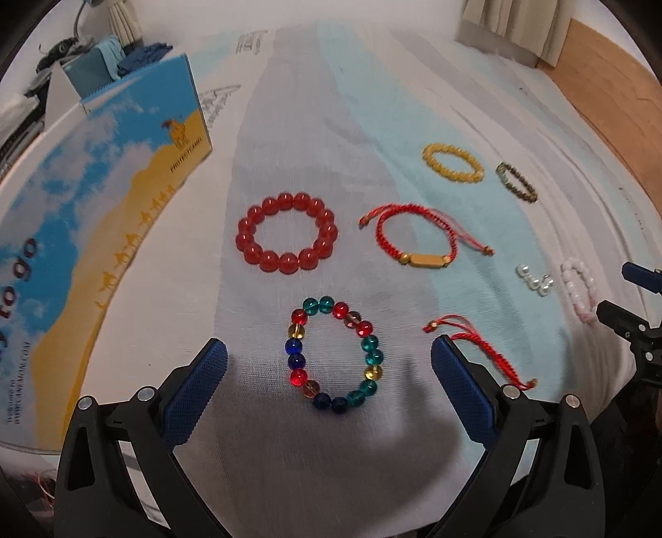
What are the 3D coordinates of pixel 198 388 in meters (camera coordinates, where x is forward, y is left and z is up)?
(0.081, 0.050, -0.044)

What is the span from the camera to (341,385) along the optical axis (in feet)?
0.442

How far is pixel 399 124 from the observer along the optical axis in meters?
0.280

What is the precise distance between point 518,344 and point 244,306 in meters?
0.199

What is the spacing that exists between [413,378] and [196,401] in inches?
4.66

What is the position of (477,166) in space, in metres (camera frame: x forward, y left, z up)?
(0.237, -0.169, 0.120)

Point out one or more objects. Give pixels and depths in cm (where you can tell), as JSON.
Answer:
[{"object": "yellow bead bracelet", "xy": [453, 162]}, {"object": "striped cloth", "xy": [290, 166], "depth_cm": 22.2}, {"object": "multicoloured bead bracelet", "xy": [334, 355]}, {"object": "red bead bracelet", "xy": [286, 233]}, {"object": "blue-and-yellow printed box", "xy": [124, 166], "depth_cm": 13.2}]

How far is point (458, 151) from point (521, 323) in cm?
20.5

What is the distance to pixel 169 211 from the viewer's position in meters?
0.192

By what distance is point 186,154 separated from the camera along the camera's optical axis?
19.9cm

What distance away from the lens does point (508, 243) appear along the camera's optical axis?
190 mm

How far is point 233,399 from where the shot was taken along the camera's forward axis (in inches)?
4.93

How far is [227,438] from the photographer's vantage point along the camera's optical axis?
4.42 inches

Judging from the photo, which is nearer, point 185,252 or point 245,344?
point 245,344

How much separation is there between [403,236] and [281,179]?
115mm

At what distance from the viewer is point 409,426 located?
0.123m

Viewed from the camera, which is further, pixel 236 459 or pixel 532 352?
pixel 532 352

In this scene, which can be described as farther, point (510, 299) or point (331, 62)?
point (331, 62)
